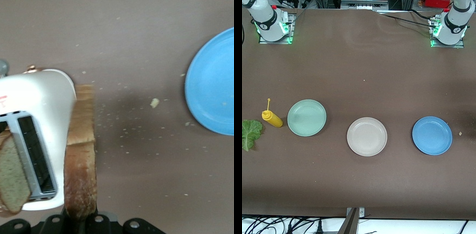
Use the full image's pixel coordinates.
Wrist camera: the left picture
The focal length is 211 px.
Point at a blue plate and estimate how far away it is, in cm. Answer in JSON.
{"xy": [232, 80], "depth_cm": 39.2}
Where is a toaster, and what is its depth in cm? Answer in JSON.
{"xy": [22, 137], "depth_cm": 32.1}
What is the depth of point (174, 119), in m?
0.43
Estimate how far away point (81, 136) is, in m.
0.13
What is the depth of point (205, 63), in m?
0.39
